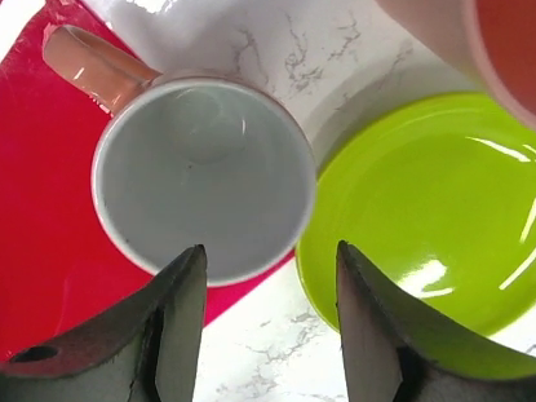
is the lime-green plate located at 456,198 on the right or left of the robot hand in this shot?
right
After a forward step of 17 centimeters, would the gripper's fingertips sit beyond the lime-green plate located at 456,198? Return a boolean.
true
